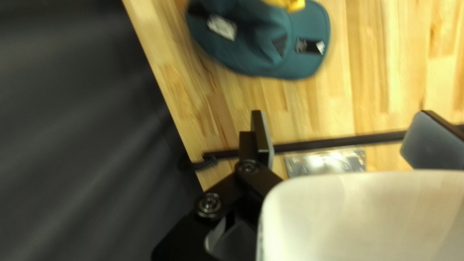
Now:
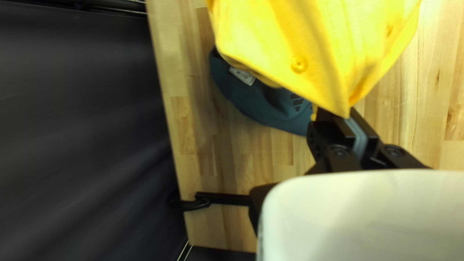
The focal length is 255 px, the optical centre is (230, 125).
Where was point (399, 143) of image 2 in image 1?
[385, 69]
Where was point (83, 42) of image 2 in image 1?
[58, 27]
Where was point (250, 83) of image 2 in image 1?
[232, 38]
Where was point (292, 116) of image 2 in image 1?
[278, 63]
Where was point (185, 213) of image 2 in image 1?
[197, 172]
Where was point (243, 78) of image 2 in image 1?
[224, 33]
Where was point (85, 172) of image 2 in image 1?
[95, 151]
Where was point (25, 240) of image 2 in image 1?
[59, 217]
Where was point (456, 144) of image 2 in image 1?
[441, 61]
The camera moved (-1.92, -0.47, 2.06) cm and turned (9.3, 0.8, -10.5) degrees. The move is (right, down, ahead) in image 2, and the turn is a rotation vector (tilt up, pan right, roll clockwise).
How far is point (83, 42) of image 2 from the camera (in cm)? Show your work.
In image 1: (58, 27)
Lens distortion: small
With the camera's turn undone = (58, 27) rotated by (-9.3, -0.8, 10.5) degrees = (79, 43)
Parallax in x = 79 − 83 = -4 px, too small to triangulate
Estimated depth ≈ 45.3 cm
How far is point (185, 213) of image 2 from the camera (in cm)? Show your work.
In image 1: (197, 172)
Lens distortion: small
With the camera's turn undone = (197, 172) rotated by (-9.3, -0.8, 10.5) degrees = (180, 209)
Parallax in x = 180 − 185 = -5 px, too small to triangulate
Estimated depth ≈ 68.5 cm
